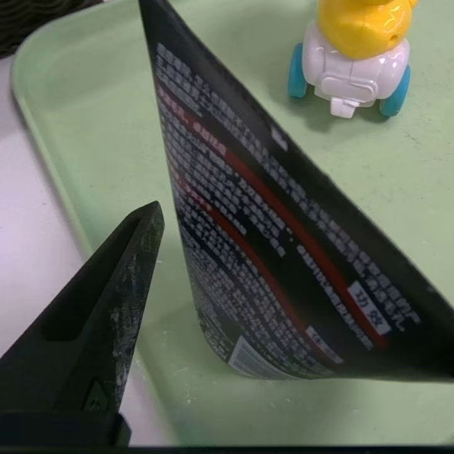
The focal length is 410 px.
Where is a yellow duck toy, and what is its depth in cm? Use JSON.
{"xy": [364, 26], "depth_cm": 16.3}
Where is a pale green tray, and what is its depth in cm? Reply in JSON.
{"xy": [440, 159], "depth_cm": 20.0}
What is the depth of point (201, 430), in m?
0.152
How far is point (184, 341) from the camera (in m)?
0.163
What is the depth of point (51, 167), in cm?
17.9
